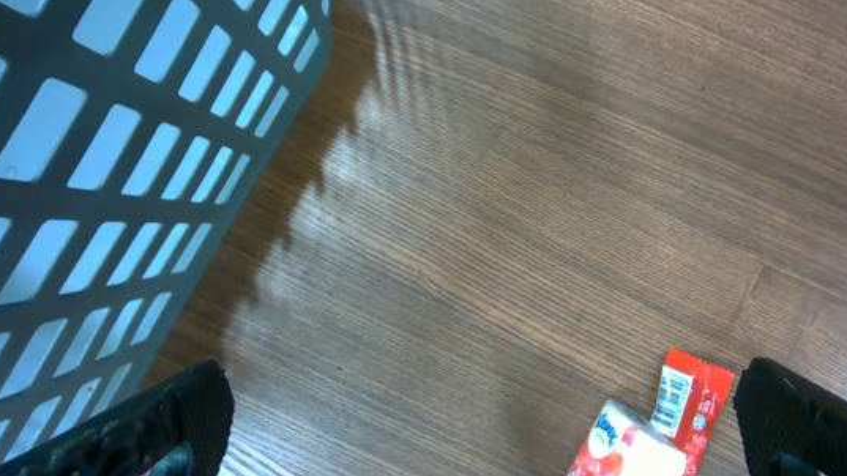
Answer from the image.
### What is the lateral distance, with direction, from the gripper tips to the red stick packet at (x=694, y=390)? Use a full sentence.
With respect to the gripper tips, the lateral displacement of the red stick packet at (x=694, y=390) is 11.0 cm to the right.

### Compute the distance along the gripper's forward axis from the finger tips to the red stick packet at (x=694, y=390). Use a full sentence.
The axial distance from the jaws to the red stick packet at (x=694, y=390) is 12.9 cm.

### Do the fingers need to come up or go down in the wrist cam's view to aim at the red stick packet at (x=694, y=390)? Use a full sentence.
To be aimed dead at the red stick packet at (x=694, y=390), I should move in my camera view down.

